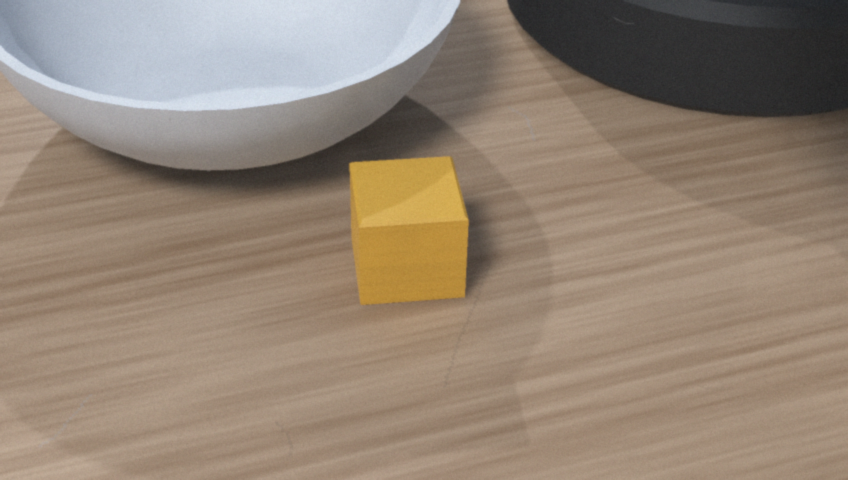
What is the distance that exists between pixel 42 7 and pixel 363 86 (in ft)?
0.370

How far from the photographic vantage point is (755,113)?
353 millimetres

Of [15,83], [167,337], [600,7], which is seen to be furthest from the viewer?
[600,7]

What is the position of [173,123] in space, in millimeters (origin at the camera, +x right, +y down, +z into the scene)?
(-57, -27, 286)

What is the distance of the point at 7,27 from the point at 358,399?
0.484ft

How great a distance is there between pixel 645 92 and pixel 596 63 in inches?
0.66

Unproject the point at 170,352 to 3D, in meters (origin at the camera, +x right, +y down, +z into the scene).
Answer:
(-0.057, 0.025, 0.279)

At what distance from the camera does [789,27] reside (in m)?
0.334

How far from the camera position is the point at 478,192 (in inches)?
12.86

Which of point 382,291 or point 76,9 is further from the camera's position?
point 76,9

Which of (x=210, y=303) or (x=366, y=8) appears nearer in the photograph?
(x=210, y=303)

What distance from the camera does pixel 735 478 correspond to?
0.830 feet

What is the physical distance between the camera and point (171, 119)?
0.285m

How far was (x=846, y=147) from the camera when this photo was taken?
1.134ft

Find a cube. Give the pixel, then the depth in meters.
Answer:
[408,230], 0.278 meters

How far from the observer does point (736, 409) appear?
0.268 meters

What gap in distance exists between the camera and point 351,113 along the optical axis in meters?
0.301

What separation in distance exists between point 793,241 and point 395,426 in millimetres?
117
